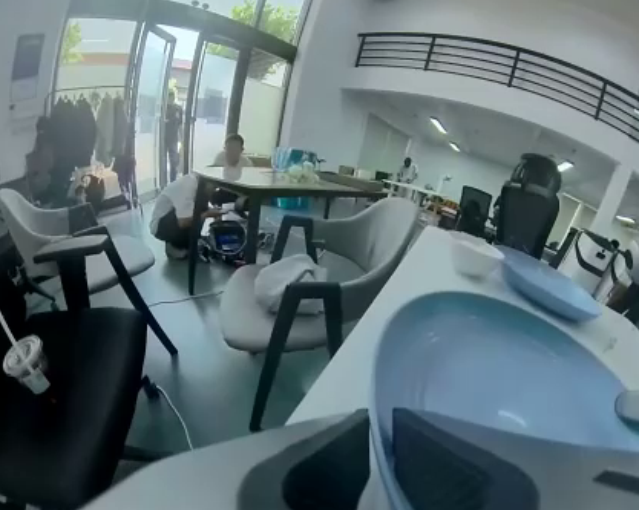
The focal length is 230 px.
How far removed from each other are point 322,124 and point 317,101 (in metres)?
0.471

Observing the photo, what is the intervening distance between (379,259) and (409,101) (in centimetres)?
540.2

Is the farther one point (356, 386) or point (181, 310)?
point (181, 310)

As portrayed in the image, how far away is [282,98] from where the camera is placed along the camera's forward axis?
406.2 cm

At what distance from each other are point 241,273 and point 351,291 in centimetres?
47.2

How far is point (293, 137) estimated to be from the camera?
4297 mm

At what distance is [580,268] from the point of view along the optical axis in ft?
5.978

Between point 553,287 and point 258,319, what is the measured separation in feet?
2.369

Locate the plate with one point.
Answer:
(498, 360)

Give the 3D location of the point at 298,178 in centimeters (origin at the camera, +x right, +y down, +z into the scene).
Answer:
(-9.9, -33.6, 103.4)

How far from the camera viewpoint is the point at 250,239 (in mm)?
923

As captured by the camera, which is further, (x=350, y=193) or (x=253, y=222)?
(x=350, y=193)

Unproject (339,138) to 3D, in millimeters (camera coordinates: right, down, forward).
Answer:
(365, -2659, 5144)

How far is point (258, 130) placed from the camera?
3999 mm

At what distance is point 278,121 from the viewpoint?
421.1 centimetres

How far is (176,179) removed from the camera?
161.7 centimetres

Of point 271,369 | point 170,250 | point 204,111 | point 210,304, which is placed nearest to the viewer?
point 271,369

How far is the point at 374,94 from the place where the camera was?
4.988 meters
